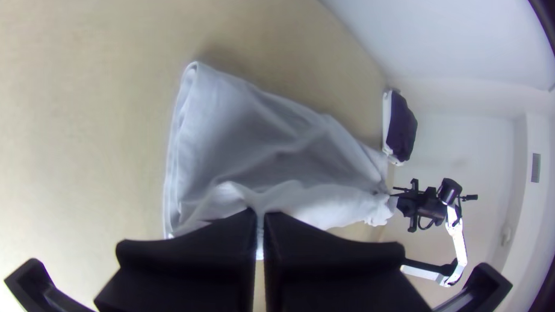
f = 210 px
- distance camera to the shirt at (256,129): 0.209 meters
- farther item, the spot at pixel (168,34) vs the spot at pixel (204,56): the spot at pixel (204,56)
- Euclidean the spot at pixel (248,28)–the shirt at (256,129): 0.116 meters
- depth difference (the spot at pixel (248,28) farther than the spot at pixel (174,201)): 0.045 meters
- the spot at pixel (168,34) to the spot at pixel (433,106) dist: 1.834 meters
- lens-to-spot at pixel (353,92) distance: 0.415 meters
